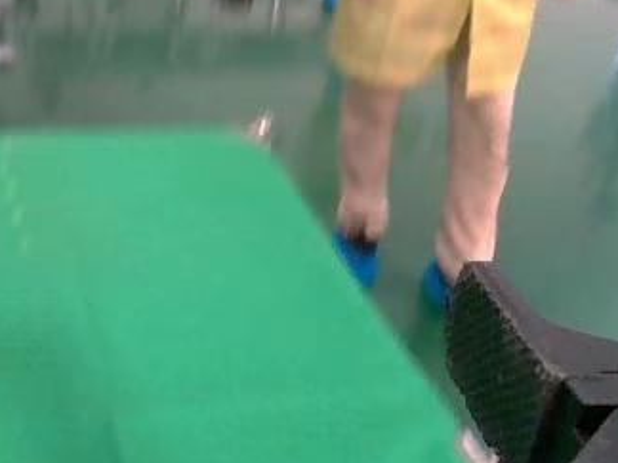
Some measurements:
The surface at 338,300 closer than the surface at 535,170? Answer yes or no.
yes
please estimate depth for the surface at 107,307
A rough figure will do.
roughly 0.79 m
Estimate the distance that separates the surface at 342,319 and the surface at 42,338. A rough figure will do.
roughly 0.29 m
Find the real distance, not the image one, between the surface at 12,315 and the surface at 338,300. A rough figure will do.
roughly 0.32 m
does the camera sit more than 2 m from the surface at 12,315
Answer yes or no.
no
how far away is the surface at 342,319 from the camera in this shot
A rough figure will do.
roughly 0.83 m
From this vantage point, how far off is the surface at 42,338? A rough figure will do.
roughly 0.75 m
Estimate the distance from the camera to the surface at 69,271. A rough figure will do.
roughly 0.82 m
